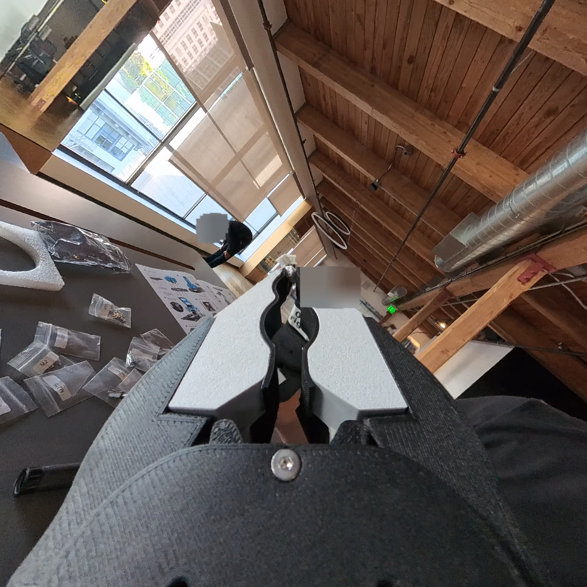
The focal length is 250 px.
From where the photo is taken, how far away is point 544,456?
0.214m

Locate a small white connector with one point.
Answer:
(286, 260)

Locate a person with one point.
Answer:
(231, 244)

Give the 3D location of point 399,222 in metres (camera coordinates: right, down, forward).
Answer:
(2.115, -1.409, 4.904)

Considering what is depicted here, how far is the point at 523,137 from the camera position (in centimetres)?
212.6

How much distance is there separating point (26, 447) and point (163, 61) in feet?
13.197

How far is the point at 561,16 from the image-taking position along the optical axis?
1.303 metres

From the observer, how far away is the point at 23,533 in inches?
6.41

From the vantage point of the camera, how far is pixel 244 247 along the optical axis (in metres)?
4.145

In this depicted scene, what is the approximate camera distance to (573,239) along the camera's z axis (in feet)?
6.101

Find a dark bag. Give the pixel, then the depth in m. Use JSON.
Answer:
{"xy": [86, 247], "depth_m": 0.419}

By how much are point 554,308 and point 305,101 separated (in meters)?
4.912

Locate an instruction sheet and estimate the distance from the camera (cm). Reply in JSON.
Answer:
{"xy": [187, 292], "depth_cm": 62.9}

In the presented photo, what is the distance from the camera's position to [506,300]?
2293 mm

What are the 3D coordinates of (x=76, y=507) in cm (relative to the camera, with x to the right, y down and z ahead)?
(-4.2, 4.2, 4.8)

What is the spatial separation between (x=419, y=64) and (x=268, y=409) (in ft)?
11.036

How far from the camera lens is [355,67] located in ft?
9.453

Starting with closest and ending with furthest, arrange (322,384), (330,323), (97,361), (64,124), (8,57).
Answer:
(322,384), (330,323), (97,361), (8,57), (64,124)

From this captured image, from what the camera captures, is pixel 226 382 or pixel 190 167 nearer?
pixel 226 382

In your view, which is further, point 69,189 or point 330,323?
point 69,189

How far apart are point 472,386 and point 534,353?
1.096m
